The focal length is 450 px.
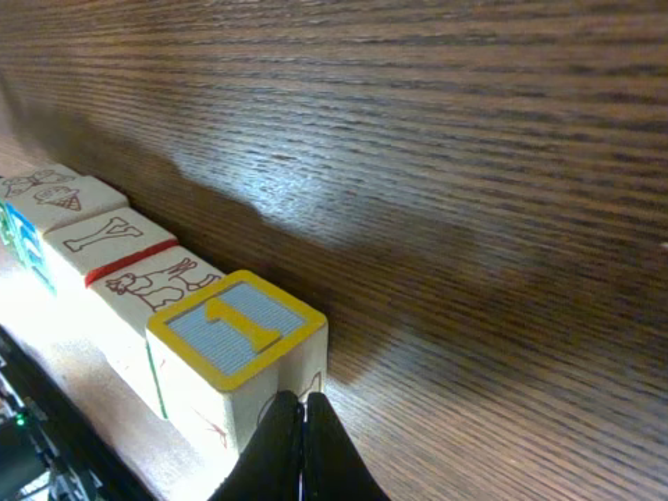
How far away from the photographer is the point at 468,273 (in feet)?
0.26

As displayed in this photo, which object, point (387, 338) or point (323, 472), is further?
point (387, 338)

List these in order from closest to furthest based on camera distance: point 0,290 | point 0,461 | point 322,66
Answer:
1. point 322,66
2. point 0,461
3. point 0,290

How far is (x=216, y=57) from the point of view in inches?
3.89

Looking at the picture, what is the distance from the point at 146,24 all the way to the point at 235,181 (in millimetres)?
46

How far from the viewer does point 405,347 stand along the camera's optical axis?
0.316ft

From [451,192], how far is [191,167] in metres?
0.07

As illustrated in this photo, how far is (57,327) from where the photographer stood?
30.9cm

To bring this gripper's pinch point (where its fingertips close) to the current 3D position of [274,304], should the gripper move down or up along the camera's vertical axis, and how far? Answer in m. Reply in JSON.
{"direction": "up", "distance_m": 0.022}

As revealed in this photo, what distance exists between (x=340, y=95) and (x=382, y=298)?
4.1 cm

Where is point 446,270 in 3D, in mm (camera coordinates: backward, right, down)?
(-83, 20, 4)

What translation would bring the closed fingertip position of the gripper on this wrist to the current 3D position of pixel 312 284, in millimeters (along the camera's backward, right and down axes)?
(-13, 3, -26)

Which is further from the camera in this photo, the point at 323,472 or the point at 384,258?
the point at 384,258

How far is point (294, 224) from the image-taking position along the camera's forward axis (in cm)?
10.4

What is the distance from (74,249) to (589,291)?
12.5 centimetres

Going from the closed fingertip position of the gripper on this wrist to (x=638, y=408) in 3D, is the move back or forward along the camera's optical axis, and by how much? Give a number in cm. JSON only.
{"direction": "back", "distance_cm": 2.4}

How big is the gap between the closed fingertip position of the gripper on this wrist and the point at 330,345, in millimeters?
22

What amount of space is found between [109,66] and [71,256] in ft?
0.19

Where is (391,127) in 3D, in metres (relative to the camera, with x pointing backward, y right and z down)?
(-0.078, 0.010, -0.021)

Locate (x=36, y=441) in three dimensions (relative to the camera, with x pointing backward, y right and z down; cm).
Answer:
(-38.9, -27.1, 17.5)

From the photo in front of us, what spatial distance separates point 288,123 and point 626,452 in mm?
83

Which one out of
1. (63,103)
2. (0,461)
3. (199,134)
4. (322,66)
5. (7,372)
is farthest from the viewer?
(7,372)

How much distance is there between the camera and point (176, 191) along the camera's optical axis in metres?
0.13

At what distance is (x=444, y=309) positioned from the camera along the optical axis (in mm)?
86

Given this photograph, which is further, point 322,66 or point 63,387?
point 63,387

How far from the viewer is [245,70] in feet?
0.31

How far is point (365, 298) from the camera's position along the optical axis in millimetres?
98
